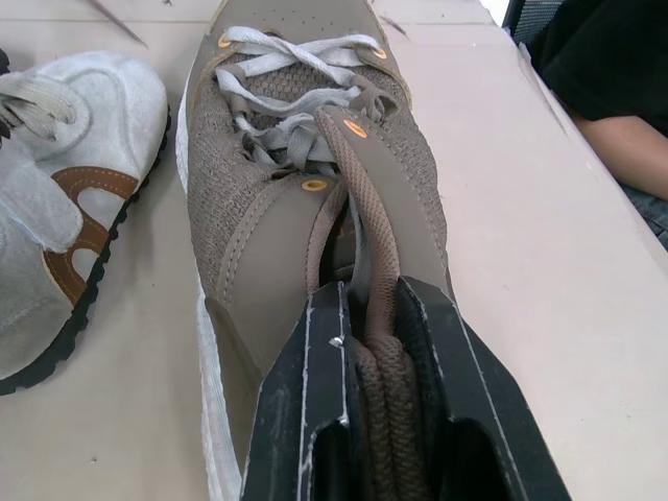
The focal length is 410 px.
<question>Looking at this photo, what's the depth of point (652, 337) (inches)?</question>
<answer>7.4 in</answer>
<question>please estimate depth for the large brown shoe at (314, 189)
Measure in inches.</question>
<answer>4.4 in</answer>
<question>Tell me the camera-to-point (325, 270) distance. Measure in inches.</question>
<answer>4.1 in</answer>
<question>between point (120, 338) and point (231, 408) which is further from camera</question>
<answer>Point (120, 338)</answer>
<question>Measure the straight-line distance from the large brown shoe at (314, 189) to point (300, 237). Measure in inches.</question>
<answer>0.6 in</answer>
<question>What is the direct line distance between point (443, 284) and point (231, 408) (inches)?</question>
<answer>2.4 in</answer>
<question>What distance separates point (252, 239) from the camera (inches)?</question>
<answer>4.1 in</answer>
